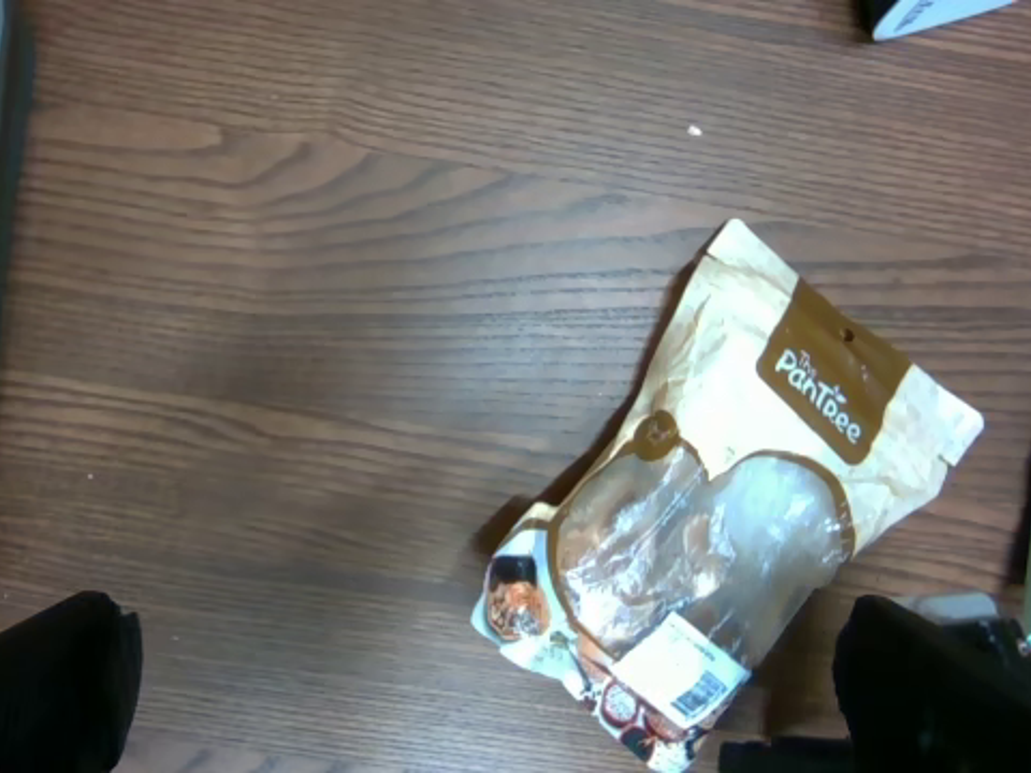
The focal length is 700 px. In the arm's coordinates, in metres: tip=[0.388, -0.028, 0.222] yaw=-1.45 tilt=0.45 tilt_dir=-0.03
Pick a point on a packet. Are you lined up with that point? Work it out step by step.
Packet: pixel (793, 436)
Where the gripper would land: (430, 455)
Error right in the image ≈ 0.160 m
Error up in the image ≈ 0.012 m
Image right, in the arm's axes = (cos(yaw), sin(yaw)) = (cos(-1.45), sin(-1.45)) = (0.121, -0.993)
Image up, in the arm's axes = (-sin(yaw), cos(yaw)) = (0.993, 0.121)
Move = error right × image right + error up × image up = 0.160 × (0.121, -0.993) + 0.012 × (0.993, 0.121) = (0.031, -0.157) m
New position = tip + move = (0.388, -0.028) + (0.031, -0.157) = (0.419, -0.185) m
Length of the move = √(0.031² + (-0.157)²) = 0.160 m
Lined up (within 0.02 m)? 0.160 ≥ 0.02, so no
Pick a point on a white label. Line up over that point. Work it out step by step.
White label: pixel (684, 675)
Where the gripper would land: (430, 455)
Error right in the image ≈ 0.112 m
Error up in the image ≈ -0.094 m
Image right, in the arm's axes = (cos(yaw), sin(yaw)) = (cos(-1.45), sin(-1.45)) = (0.121, -0.993)
Image up, in the arm's axes = (-sin(yaw), cos(yaw)) = (0.993, 0.121)
Move = error right × image right + error up × image up = 0.112 × (0.121, -0.993) + (-0.094) × (0.993, 0.121) = (-0.080, -0.123) m
New position = tip + move = (0.388, -0.028) + (-0.080, -0.123) = (0.308, -0.151) m
Length of the move = √((-0.080)² + (-0.123)²) = 0.147 m
Lined up before moving (within 0.02 m)? 0.147 ≥ 0.02, so no
